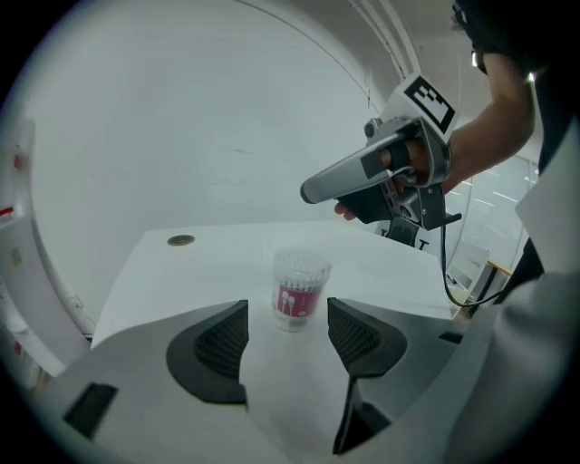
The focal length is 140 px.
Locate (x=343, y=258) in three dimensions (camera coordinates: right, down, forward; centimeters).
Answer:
(13.8, 6.8, 33.6)

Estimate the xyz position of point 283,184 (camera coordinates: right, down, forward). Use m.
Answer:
(-0.037, -0.279, 0.768)

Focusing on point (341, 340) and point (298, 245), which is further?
point (298, 245)

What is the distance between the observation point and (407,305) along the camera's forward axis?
0.600 feet

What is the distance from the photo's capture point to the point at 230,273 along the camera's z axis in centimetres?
21.4

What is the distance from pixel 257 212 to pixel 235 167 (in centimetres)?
25.9

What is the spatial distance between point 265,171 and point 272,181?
0.07 m

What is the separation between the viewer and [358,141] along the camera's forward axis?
109.3 cm

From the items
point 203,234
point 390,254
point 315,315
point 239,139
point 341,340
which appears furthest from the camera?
point 239,139

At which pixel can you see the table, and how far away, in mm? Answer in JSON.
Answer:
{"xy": [362, 263], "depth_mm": 326}

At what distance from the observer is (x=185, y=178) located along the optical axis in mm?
472

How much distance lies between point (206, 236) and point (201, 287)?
19.8 cm

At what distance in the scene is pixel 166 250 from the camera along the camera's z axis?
0.23m

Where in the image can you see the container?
(299, 288)

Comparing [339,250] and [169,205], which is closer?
[339,250]

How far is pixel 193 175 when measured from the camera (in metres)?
0.49

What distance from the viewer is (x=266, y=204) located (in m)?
0.75

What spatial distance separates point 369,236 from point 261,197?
578 millimetres

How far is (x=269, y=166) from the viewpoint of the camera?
68.4cm
